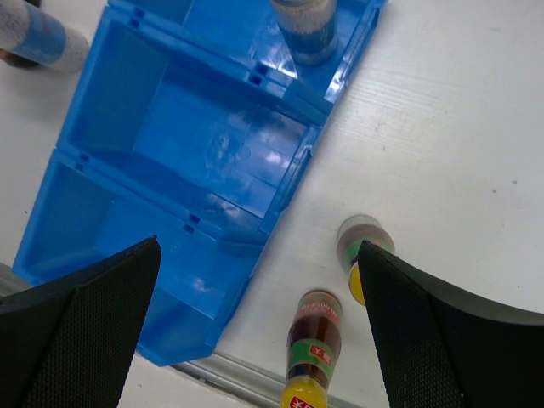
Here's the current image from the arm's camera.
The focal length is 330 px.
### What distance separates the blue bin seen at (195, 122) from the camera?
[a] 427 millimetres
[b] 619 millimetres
a

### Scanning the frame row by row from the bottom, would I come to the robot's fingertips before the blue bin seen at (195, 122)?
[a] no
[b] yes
b

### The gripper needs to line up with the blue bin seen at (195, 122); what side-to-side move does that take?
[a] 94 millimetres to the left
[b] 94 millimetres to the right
a

